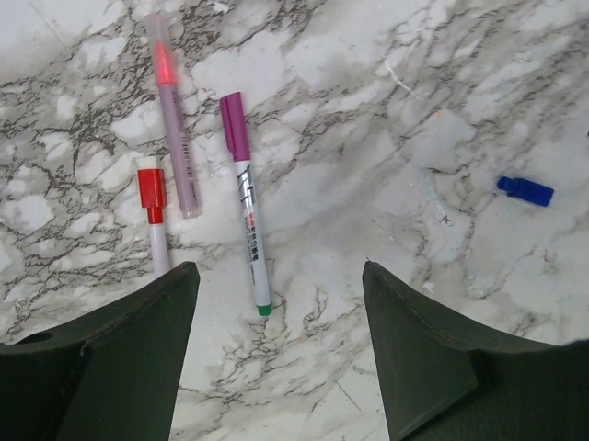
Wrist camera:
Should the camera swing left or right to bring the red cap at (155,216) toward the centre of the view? Left
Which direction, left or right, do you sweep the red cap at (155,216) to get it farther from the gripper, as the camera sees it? Left
